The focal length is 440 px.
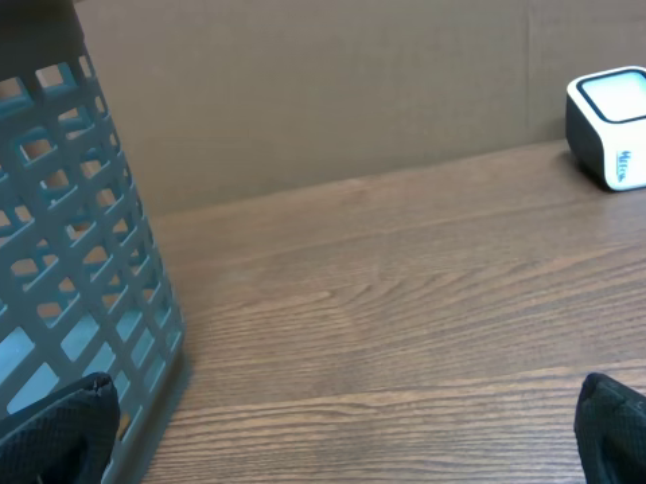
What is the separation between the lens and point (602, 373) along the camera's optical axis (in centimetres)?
26.8

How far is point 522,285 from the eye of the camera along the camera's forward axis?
354mm

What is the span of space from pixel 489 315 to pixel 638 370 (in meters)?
0.102

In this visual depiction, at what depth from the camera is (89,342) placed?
25.0cm

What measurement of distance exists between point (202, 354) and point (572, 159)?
46.9 cm

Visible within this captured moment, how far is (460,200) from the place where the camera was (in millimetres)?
496

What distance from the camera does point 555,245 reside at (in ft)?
1.261

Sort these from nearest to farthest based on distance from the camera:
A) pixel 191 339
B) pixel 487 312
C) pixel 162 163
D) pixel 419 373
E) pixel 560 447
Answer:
pixel 560 447
pixel 419 373
pixel 487 312
pixel 191 339
pixel 162 163

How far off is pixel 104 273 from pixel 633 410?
271 millimetres

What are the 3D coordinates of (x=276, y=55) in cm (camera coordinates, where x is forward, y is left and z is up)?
(57.8, 6.1, 24.6)

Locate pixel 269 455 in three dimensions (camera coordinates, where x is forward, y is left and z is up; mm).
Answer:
(283, 34, -138)

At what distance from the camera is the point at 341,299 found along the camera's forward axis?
1.313 feet

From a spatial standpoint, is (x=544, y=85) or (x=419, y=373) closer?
(x=419, y=373)

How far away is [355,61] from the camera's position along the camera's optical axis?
1.858ft

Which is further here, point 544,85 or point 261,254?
point 544,85

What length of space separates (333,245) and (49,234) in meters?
0.296

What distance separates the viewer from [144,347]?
307 mm
